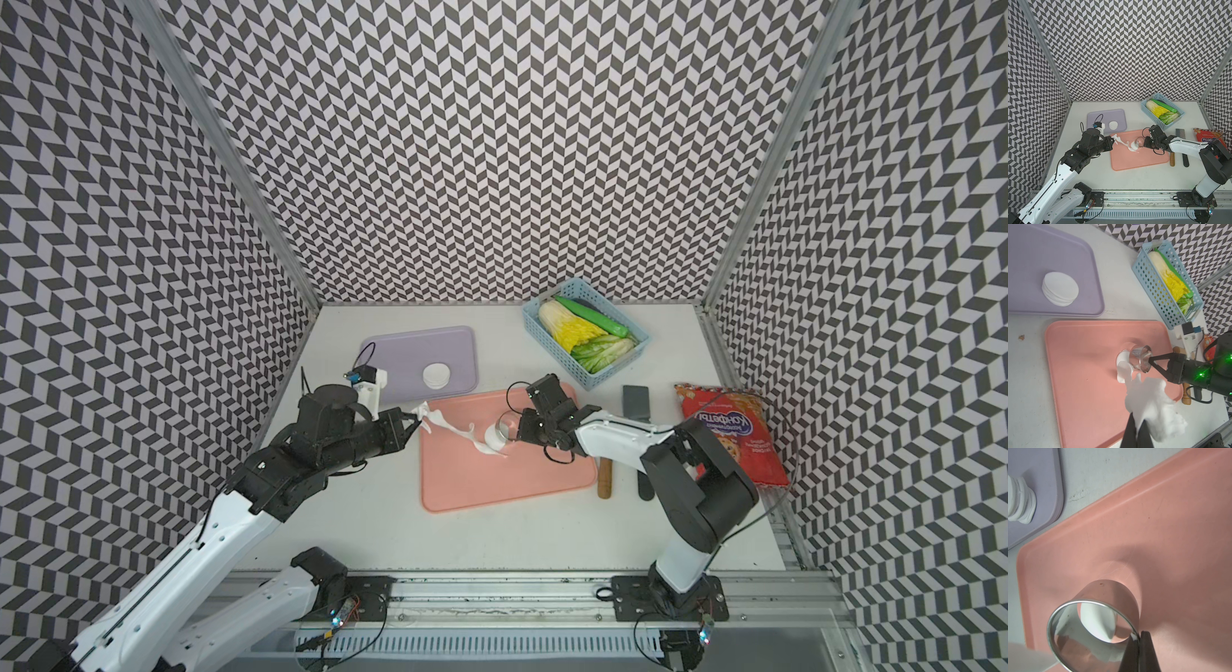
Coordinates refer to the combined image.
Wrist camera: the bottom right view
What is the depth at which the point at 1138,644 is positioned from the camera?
3.10 inches

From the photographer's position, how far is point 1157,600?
0.367ft

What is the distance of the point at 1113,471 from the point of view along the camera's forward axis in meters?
0.138

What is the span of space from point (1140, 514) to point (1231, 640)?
12.0 cm

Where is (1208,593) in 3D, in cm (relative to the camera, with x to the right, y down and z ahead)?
(6.9, 2.4, 9.2)

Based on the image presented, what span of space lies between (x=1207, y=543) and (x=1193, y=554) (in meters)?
0.012

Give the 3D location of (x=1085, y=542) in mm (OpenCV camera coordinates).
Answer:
(-42, -20, 160)

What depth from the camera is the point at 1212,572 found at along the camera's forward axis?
91 mm

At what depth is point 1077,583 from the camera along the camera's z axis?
0.548 feet

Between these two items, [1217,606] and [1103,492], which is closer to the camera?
[1217,606]

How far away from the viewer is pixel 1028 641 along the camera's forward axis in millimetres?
224

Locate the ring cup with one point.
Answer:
(1107, 593)

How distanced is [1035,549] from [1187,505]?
0.230m

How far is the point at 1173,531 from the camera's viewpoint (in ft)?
0.347

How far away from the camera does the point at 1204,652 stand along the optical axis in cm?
9.3

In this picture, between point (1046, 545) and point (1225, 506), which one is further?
point (1046, 545)

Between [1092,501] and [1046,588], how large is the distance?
0.143 meters

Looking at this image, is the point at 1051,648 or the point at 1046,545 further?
the point at 1046,545
